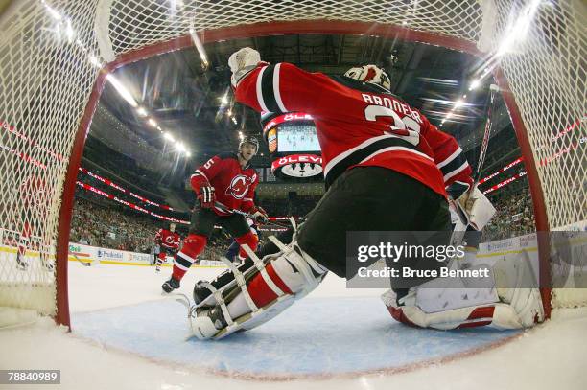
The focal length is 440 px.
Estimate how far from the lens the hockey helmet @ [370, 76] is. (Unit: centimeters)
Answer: 257
